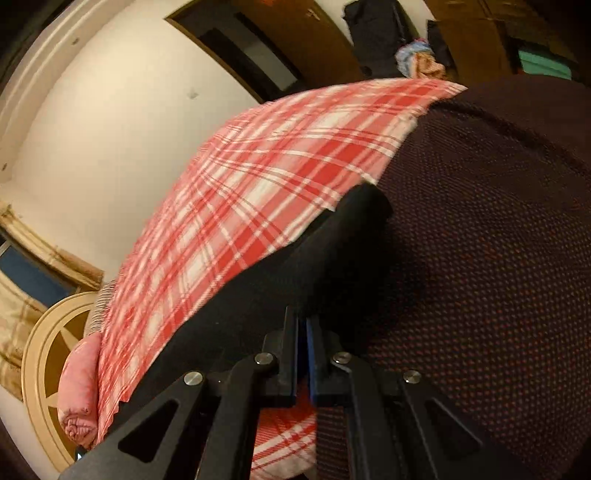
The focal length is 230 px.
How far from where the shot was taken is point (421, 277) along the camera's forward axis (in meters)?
0.122

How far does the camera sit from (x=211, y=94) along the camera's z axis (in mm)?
1817

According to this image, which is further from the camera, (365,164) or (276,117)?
(276,117)

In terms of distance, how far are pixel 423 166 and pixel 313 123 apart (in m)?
0.277

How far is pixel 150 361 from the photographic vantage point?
333 millimetres

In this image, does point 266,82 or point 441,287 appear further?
point 266,82

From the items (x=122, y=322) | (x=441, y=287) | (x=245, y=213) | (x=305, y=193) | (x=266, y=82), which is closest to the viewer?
(x=441, y=287)

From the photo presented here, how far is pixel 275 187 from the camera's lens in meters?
0.325

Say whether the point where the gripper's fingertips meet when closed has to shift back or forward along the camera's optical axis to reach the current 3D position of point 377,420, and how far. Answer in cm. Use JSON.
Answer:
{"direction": "back", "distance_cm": 8.2}

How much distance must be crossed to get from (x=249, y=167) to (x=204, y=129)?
204.5 centimetres

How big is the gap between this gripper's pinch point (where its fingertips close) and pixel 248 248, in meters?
0.179

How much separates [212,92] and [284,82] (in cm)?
225.1

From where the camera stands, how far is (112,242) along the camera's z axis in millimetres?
1667

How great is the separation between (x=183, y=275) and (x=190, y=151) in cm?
210.4

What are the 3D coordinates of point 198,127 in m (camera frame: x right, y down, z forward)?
(-1.017, -1.297, 1.913)

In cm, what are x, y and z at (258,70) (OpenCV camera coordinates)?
(-68.9, -322.8, 298.6)

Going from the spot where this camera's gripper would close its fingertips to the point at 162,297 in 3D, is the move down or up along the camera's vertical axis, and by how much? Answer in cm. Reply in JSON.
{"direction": "down", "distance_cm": 5.6}

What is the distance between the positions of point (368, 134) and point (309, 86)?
306.7 cm

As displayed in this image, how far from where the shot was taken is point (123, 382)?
39.9cm

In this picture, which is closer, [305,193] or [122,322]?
[305,193]

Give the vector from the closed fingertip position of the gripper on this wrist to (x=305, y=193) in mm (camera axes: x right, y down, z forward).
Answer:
(8, -110, 140)

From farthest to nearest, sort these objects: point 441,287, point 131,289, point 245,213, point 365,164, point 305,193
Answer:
1. point 131,289
2. point 245,213
3. point 305,193
4. point 365,164
5. point 441,287

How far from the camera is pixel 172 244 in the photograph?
54.8 centimetres

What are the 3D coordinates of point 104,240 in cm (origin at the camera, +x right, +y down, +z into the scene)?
(-188.4, -13.3, 161.6)

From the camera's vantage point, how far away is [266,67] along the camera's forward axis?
305.4cm

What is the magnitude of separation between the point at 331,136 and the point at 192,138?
2.217 m

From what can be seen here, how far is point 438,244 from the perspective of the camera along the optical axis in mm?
124
